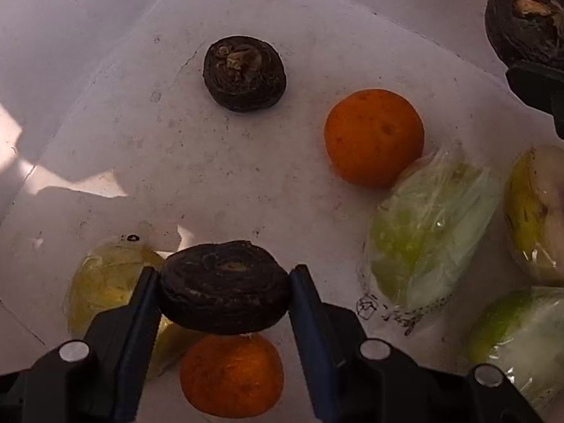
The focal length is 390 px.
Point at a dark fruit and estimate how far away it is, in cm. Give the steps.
Pixel: (226, 289)
Edge pixels: (159, 295), (289, 283)
Span in pixels = sqrt((289 - 159)^2 + (295 - 283)^2) = 131 px
Physical span: about 3.9 cm
Depth = focal length * physical span / span in pixels = 390 * 3.9 / 131 = 11.6 cm
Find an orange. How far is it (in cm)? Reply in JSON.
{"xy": [373, 133], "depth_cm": 13.7}
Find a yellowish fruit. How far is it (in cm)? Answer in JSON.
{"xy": [552, 203], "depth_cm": 11.1}
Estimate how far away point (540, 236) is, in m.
0.11
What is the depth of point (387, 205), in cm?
11.6
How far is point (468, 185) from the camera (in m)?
0.10
